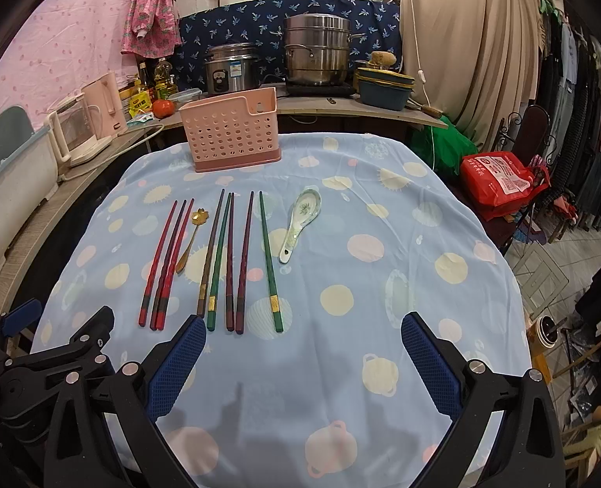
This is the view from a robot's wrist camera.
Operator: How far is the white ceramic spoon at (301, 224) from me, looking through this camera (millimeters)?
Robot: 332 mm
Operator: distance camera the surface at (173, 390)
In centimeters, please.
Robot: 7.1 cm
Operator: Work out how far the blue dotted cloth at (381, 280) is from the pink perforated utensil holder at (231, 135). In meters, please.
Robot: 0.373 m
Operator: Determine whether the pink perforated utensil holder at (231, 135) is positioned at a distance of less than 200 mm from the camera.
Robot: no
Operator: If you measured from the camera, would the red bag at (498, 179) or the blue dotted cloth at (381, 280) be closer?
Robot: the blue dotted cloth
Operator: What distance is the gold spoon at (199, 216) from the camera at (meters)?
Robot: 0.345 m
